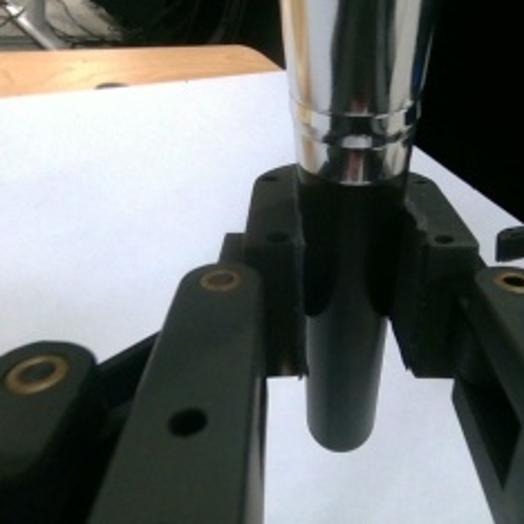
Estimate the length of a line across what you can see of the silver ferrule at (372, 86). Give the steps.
Physical size: about 2.2 cm
Opposite edges: (289, 86), (422, 86)
Apparent size = 422 - 289 = 133 px
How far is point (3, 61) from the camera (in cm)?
40.9
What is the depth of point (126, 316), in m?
0.247
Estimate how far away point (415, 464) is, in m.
0.248
